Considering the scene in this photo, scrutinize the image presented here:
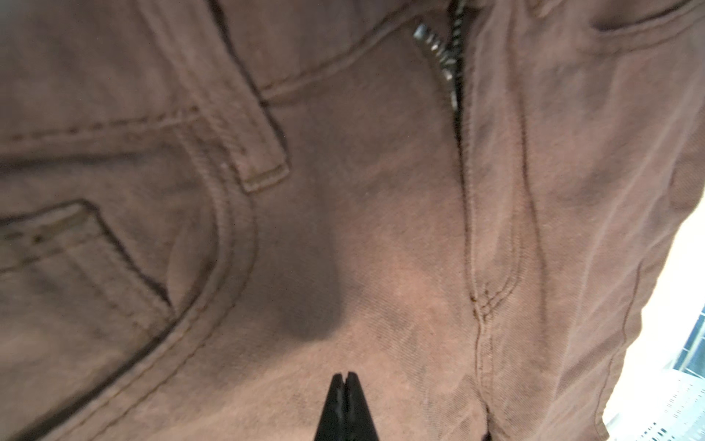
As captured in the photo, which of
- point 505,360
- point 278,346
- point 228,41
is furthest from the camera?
point 505,360

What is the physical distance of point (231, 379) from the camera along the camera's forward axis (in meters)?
0.086

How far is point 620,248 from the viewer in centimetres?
18.3

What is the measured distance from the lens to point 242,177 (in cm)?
7.4

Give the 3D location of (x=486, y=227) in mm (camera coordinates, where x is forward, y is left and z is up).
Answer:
(122, -71, 5)

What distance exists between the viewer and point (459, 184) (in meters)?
0.109

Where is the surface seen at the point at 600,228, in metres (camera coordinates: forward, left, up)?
(0.137, -0.143, 0.006)

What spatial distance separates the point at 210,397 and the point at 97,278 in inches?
1.96

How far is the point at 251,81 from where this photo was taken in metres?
0.068

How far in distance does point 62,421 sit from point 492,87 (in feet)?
0.579

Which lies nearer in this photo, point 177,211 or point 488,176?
point 177,211

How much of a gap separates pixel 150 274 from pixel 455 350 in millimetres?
155

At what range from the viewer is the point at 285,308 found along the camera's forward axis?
0.091 meters

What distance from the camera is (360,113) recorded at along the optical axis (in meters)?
0.083

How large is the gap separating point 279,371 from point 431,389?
0.102 m

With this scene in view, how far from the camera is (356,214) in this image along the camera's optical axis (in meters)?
0.094

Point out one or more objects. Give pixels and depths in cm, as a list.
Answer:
- curved pocket [213,267]: 7.8 cm
- metal zip [439,53]: 8.5 cm

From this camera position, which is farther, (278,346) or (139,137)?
(278,346)
